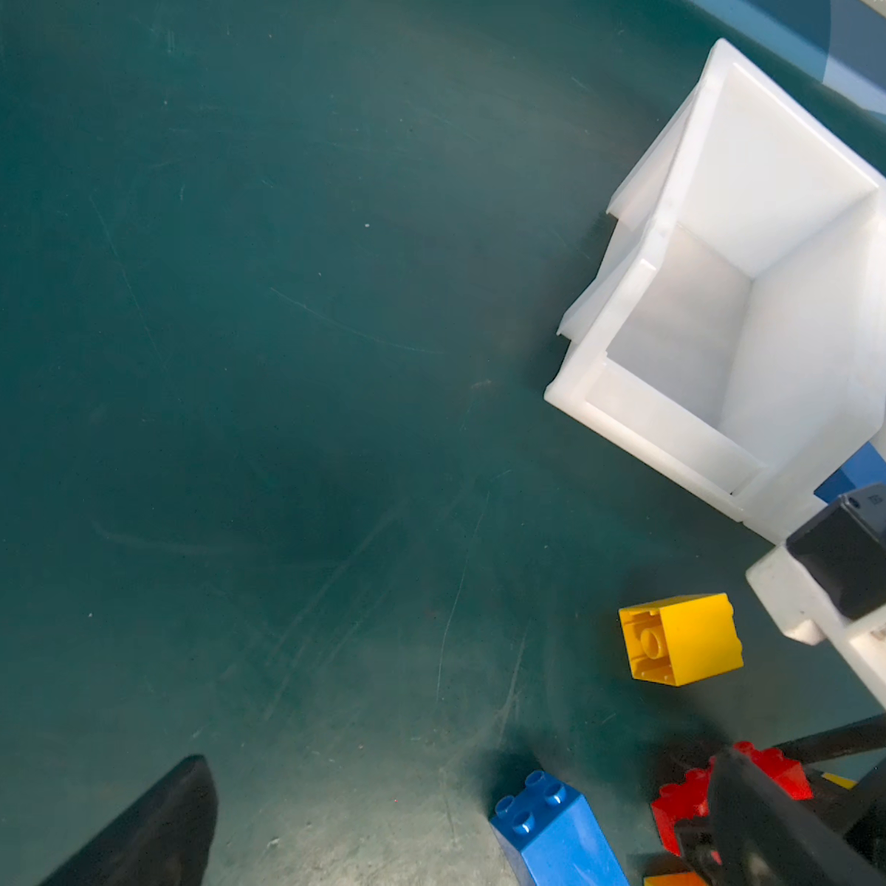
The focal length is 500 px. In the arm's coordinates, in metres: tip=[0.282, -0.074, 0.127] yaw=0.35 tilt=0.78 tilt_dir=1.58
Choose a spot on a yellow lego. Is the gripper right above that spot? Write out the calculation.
Yellow lego: pixel (683, 644)
Spot straight below the gripper: (372, 666)
Error right in the picture ≈ 0.131 m
Error up in the picture ≈ 0.007 m
Picture right, in the arm's axes = (cos(yaw), sin(yaw)) = (cos(0.35), sin(0.35)) = (0.939, 0.343)
Picture up, in the arm's axes = (-sin(yaw), cos(yaw)) = (-0.343, 0.939)
Move = error right × picture right + error up × picture up = 0.131 × (0.939, 0.343) + 0.007 × (-0.343, 0.939) = (0.121, 0.052) m
New position = tip + move = (0.282, -0.074) + (0.121, 0.052) = (0.403, -0.022) m
Distance to move = √(0.121² + 0.052²) = 0.132 m
Lined up (within 0.02 m)? 0.132 ≥ 0.02, so no
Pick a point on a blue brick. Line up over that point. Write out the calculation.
Blue brick: pixel (545, 822)
Spot straight below the gripper: (372, 666)
Error right in the picture ≈ 0.062 m
Error up in the picture ≈ -0.050 m
Picture right, in the arm's axes = (cos(yaw), sin(yaw)) = (cos(0.35), sin(0.35)) = (0.939, 0.343)
Picture up, in the arm's axes = (-sin(yaw), cos(yaw)) = (-0.343, 0.939)
Move = error right × picture right + error up × picture up = 0.062 × (0.939, 0.343) + (-0.050) × (-0.343, 0.939) = (0.075, -0.026) m
New position = tip + move = (0.282, -0.074) + (0.075, -0.026) = (0.357, -0.100) m
Distance to move = √(0.075² + (-0.026)²) = 0.079 m
Lined up to begin with (within 0.02 m)? 0.079 ≥ 0.02, so no
